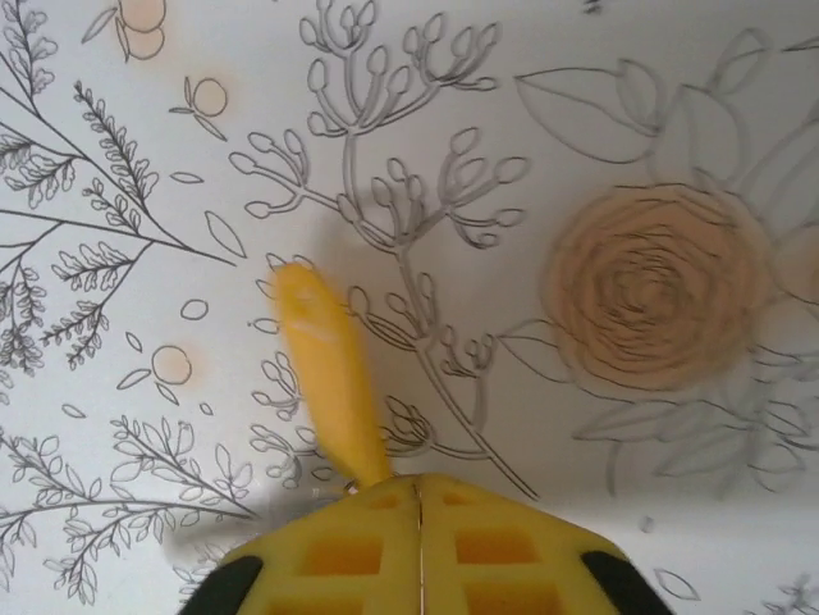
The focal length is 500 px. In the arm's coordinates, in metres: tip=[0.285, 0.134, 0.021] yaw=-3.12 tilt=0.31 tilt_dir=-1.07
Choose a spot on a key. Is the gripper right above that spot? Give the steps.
Key: pixel (329, 372)
Going straight down, the gripper lands at: (425, 472)
Offset right in the picture: about -0.018 m
Offset up in the picture: about 0.022 m
Picture right, in the arm's axes = (cos(yaw), sin(yaw)) = (cos(-3.12), sin(-3.12)) = (-1.000, -0.022)
Picture up, in the arm's axes = (-sin(yaw), cos(yaw)) = (0.022, -1.000)
Move = offset right * picture right + offset up * picture up = -0.018 * (-1.000, -0.022) + 0.022 * (0.022, -1.000) = (0.018, -0.022) m
Target = tip + move = (0.285, 0.134) + (0.018, -0.022) = (0.303, 0.112) m
Length of the move = sqrt(0.018^2 + (-0.022)^2) = 0.028 m
Lined up (within 0.02 m)? 0.028 >= 0.02, so no
